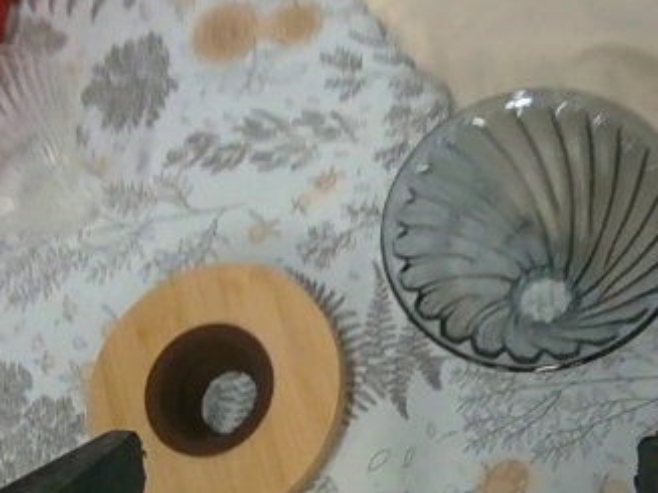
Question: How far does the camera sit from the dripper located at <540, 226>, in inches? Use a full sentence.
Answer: Seen from the camera, the dripper located at <540, 226> lies at a depth of 14.2 inches.

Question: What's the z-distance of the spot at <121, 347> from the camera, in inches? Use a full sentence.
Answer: The spot at <121, 347> lies at roughly 16.0 inches from the camera.

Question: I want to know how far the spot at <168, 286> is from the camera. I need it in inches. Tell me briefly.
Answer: The depth at the spot at <168, 286> is 16.2 inches.

